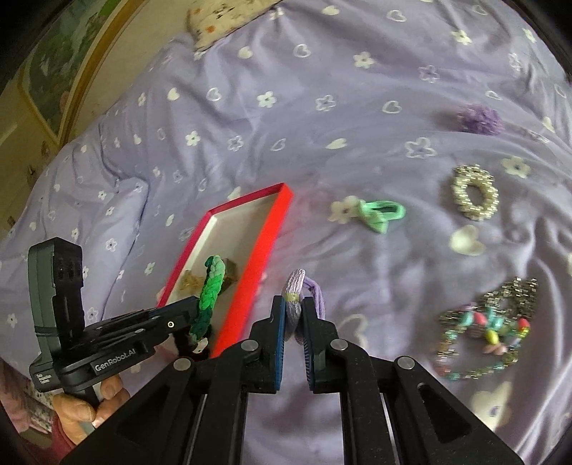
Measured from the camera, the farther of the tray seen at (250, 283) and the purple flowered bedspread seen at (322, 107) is the purple flowered bedspread.
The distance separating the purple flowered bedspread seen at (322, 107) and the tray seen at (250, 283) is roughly sixteen inches.
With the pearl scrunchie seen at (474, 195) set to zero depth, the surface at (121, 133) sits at fifteen inches.
